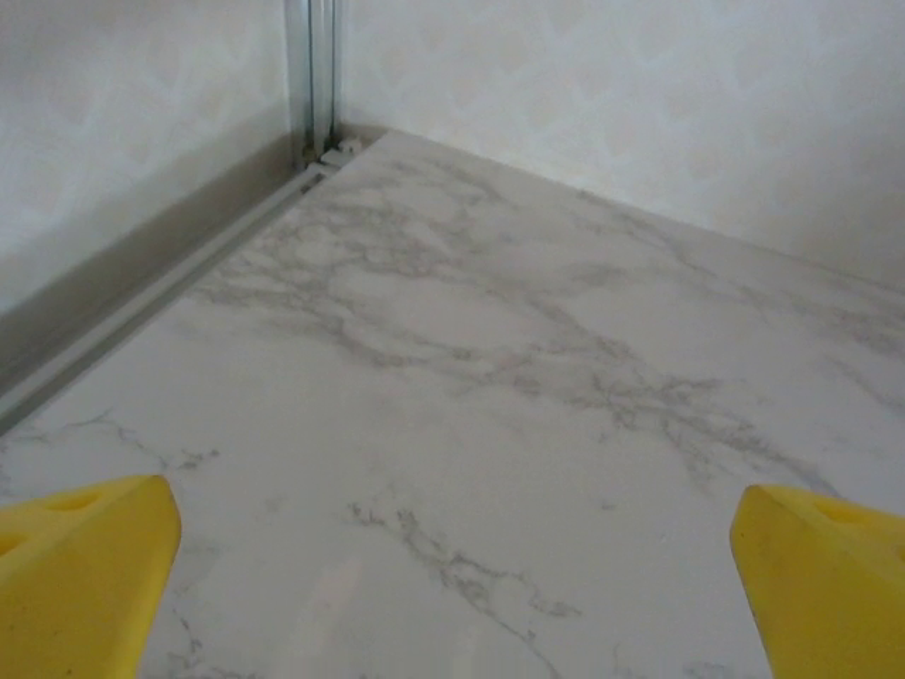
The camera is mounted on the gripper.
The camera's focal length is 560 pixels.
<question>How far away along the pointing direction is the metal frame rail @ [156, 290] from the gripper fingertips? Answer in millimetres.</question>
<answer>222</answer>
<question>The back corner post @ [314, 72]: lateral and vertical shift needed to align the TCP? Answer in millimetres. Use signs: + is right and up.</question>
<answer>(-119, 39)</answer>
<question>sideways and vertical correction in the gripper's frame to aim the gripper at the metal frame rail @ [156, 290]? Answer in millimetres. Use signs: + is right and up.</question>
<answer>(-178, -63)</answer>
